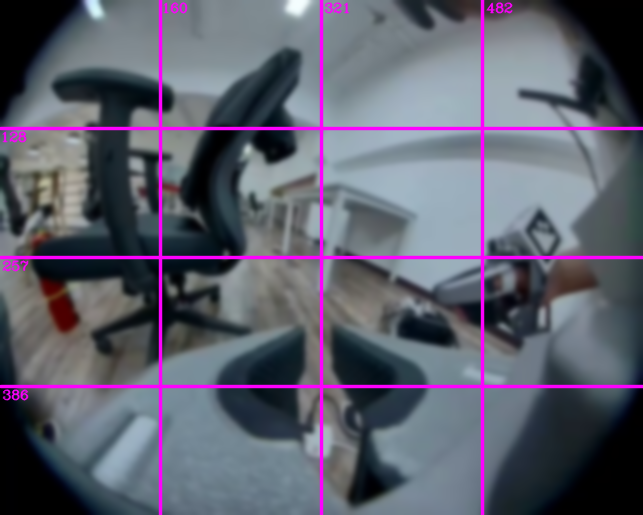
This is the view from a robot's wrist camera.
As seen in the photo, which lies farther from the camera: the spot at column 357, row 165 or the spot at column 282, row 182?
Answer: The spot at column 282, row 182.
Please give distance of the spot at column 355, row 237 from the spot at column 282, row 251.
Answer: 100 centimeters.
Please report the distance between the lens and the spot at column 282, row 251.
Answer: 184 centimeters.
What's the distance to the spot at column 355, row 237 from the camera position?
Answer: 205 centimeters.
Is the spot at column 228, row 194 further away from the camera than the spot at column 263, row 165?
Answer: No.
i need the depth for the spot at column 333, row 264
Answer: 175 centimeters.
